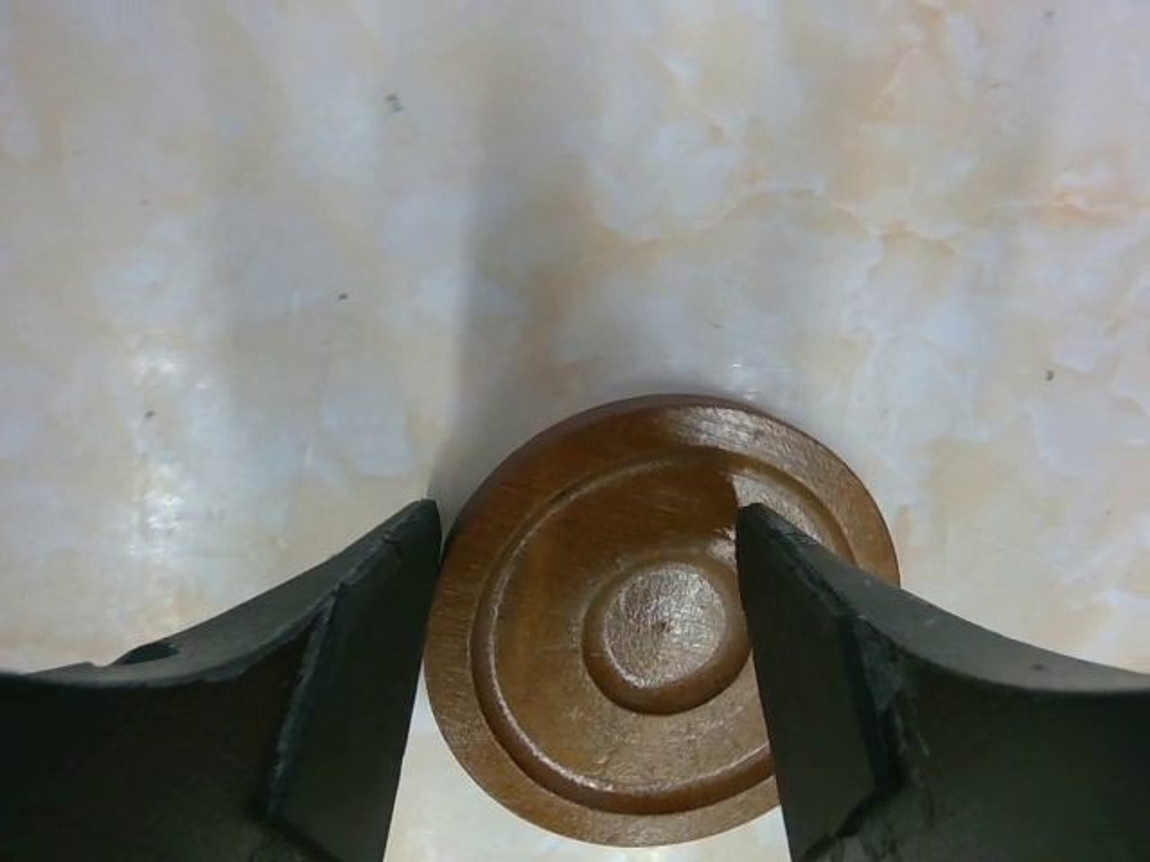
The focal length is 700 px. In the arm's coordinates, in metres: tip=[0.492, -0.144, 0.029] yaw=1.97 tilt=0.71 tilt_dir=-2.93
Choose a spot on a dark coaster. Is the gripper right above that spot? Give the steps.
Dark coaster: pixel (629, 620)
Going straight down, the gripper lands at: (588, 522)
Error right in the picture ≈ 0.009 m
Error up in the picture ≈ -0.023 m
Picture right, in the arm's axes = (cos(yaw), sin(yaw)) = (cos(1.97), sin(1.97)) = (-0.389, 0.921)
Picture up, in the arm's axes = (-sin(yaw), cos(yaw)) = (-0.921, -0.389)
Move = error right × picture right + error up × picture up = 0.009 × (-0.389, 0.921) + (-0.023) × (-0.921, -0.389) = (0.018, 0.017) m
Target = tip + move = (0.492, -0.144) + (0.018, 0.017) = (0.510, -0.127) m
Length of the move = √(0.018² + 0.017²) = 0.025 m
Lined up (within 0.02 m)? 0.025 ≥ 0.02, so no
